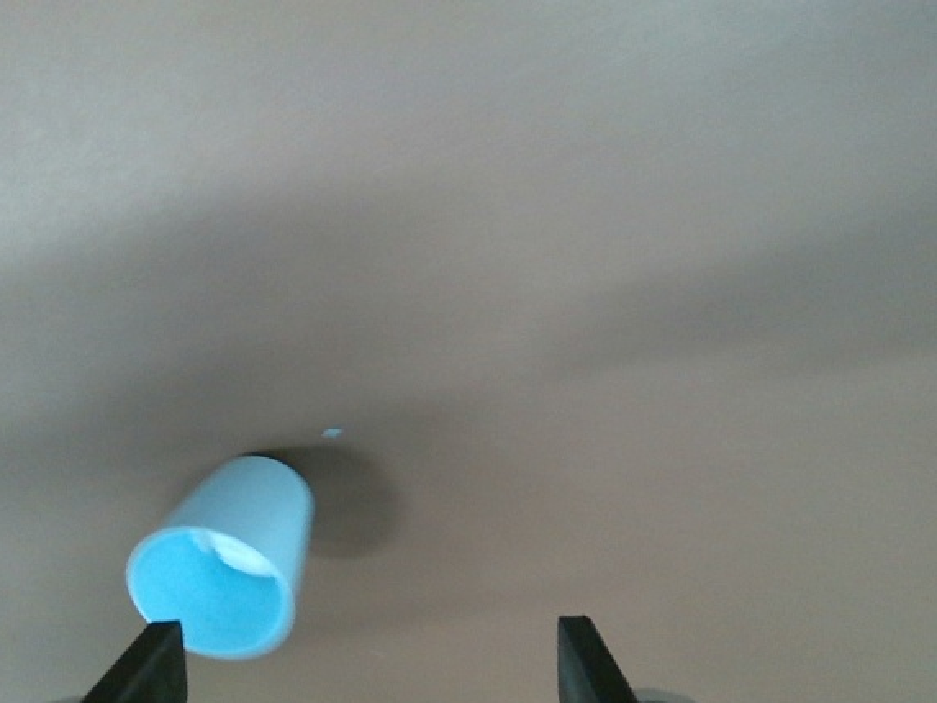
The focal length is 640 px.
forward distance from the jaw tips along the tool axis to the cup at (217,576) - 5.7 inches
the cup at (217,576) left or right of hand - left
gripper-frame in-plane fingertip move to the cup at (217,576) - left 3.4 inches / down 1.8 inches
